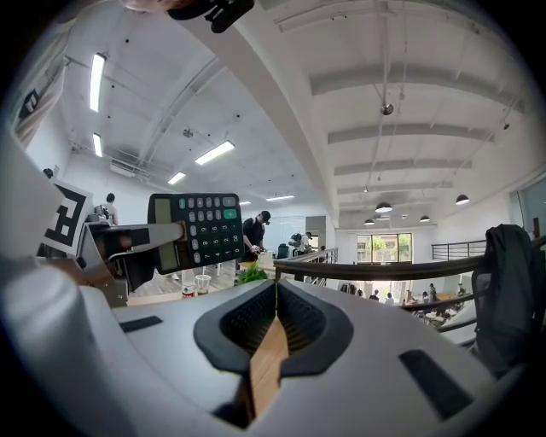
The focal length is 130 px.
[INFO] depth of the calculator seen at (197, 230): 0.6 feet.
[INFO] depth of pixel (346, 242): 23.2 feet.
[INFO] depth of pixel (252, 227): 8.5 feet.
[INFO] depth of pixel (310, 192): 19.7 feet.
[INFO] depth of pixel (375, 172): 12.5 feet.
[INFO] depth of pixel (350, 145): 10.0 feet.
